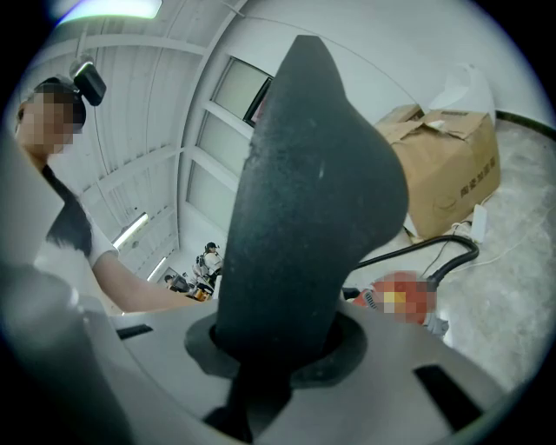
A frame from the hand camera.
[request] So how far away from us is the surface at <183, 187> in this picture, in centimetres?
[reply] The surface at <183, 187> sits about 266.1cm away.
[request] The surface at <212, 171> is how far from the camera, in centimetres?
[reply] 218.9cm from the camera.
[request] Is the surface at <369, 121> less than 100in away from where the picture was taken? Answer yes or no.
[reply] Yes
